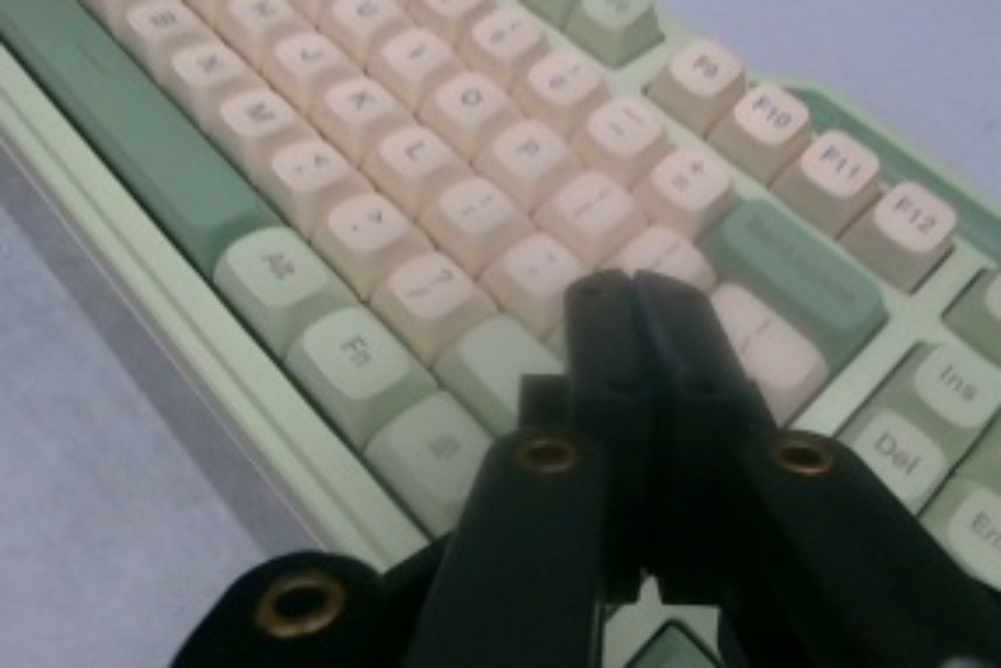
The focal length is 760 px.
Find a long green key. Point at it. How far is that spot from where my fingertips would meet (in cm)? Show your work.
Where the fingertips would meet: pixel (625, 359), depth ≈ 11.2 cm
Long green key: pixel (796, 267), depth ≈ 14.9 cm
Ahead = object depth - fingertip depth = 14.9 - 11.2 = 3.7 cm
Right of the fingertips ≈ 3.6 cm
Down from the fingertips ≈ -1.6 cm
Total distance = √(ahead² + right² + down²) = √(3.7² + 3.6² + (-1.6)²) = 5.4 cm
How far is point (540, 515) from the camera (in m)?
0.07
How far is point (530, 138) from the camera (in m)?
0.16
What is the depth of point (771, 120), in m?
0.17
